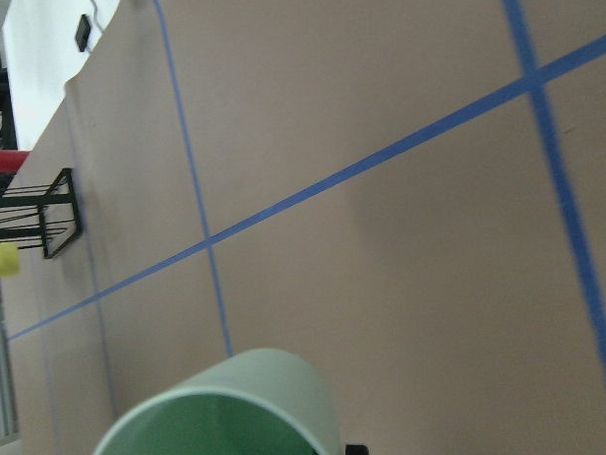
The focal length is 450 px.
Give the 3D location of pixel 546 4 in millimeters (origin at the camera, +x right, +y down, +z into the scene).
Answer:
(143, -131, 265)

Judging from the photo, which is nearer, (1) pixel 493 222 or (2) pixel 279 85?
(1) pixel 493 222

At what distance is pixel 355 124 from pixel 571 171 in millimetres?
150

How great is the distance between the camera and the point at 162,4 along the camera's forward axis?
494 mm

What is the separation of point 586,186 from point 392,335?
15.5 centimetres

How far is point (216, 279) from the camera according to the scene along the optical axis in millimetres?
440

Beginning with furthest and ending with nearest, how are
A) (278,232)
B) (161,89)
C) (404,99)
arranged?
(161,89)
(278,232)
(404,99)

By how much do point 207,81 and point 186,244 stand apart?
6.55 inches

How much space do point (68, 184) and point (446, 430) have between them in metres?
0.607

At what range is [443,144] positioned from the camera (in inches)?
11.93

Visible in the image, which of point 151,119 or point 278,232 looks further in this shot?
point 151,119

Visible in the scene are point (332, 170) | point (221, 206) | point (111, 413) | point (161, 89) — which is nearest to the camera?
point (332, 170)

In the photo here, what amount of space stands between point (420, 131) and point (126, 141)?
37.2 cm

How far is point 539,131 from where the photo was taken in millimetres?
267

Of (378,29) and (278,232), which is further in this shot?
(278,232)

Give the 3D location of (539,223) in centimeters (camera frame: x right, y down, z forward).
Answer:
(14.0, -0.3, 26.8)

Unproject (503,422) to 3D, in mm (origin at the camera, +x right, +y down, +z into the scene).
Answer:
(123, 119, 279)

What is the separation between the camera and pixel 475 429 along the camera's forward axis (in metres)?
0.289

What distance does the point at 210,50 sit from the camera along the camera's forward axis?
44.6 cm

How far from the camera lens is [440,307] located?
0.304 meters

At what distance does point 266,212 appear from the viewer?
40.0 cm

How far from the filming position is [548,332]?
0.869 feet

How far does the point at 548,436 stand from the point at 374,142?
21.7 cm
